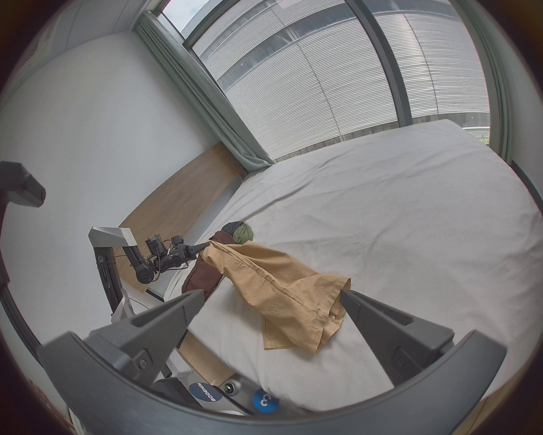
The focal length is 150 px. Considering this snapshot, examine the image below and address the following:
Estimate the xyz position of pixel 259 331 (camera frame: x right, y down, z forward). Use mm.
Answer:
(-36, 337, 366)

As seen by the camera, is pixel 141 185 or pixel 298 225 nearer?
pixel 298 225

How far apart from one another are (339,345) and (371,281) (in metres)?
0.17

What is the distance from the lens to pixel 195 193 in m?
1.13

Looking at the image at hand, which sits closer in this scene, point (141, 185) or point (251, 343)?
point (251, 343)

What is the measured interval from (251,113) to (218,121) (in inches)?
12.65

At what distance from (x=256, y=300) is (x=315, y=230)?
32.4 cm

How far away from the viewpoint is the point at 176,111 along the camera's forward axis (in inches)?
41.50

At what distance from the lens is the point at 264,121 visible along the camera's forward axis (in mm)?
1206

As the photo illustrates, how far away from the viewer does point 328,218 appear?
0.55 m

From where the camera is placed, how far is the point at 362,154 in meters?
0.74

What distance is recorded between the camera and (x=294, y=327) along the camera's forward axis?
281mm

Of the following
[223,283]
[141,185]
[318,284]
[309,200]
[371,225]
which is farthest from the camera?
[141,185]

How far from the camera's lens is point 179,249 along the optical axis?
43.3 centimetres

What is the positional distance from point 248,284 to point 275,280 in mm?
89

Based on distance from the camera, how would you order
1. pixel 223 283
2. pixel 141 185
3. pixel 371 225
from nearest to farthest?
1. pixel 371 225
2. pixel 223 283
3. pixel 141 185

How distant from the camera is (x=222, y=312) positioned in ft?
1.58

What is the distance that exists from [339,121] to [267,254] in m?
1.22

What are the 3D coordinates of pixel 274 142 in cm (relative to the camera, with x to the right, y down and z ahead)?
(3.0, -72.7, 132.5)

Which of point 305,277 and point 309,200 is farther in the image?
point 309,200

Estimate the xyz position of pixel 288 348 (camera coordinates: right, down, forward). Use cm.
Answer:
(4.3, 33.3, 29.4)

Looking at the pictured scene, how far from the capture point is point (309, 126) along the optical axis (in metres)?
1.12

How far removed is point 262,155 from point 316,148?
521 millimetres
